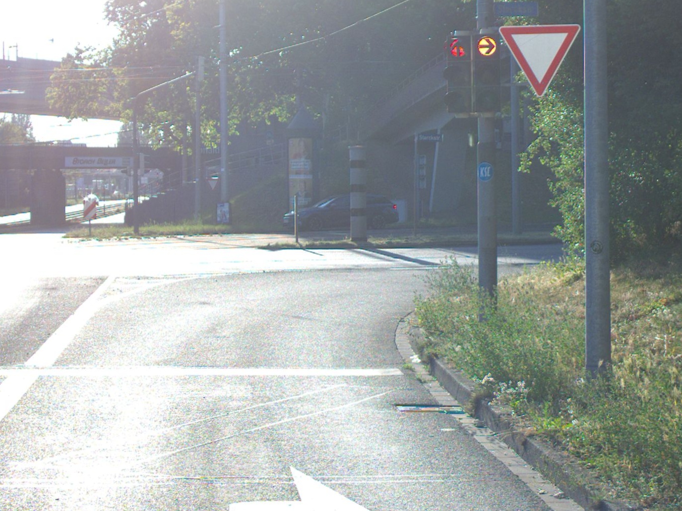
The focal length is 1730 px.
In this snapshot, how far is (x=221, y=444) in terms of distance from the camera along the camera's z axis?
432 inches

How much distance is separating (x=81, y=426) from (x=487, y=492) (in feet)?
11.3

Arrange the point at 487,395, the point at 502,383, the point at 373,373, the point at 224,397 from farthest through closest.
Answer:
the point at 373,373 > the point at 224,397 > the point at 487,395 > the point at 502,383

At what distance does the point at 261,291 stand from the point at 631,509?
1831cm

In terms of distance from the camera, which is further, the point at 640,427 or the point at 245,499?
the point at 640,427

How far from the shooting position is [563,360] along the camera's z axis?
11740mm

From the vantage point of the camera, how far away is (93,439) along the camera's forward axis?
10.9 m

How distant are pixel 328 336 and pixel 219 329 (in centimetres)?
144

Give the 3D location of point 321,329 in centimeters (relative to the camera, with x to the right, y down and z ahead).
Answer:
(-22, 84, 1973)

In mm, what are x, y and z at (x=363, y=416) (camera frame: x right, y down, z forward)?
(157, 1128, 12181)

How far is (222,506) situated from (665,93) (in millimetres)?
12192

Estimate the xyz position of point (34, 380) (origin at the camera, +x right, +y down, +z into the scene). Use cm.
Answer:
(-251, 102, 1412)

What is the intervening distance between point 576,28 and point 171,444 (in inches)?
334

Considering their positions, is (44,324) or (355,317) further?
(355,317)

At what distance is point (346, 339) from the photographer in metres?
18.4

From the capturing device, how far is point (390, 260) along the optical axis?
36.3 metres

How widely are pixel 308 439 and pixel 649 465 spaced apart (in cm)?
286

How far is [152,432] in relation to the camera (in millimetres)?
11235

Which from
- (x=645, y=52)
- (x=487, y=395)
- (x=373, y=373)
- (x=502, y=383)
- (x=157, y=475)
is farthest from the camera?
(x=645, y=52)

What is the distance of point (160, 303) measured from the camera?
23677 millimetres

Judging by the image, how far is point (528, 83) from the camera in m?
20.6

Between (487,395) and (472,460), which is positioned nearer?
(472,460)

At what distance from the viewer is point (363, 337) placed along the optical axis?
741 inches
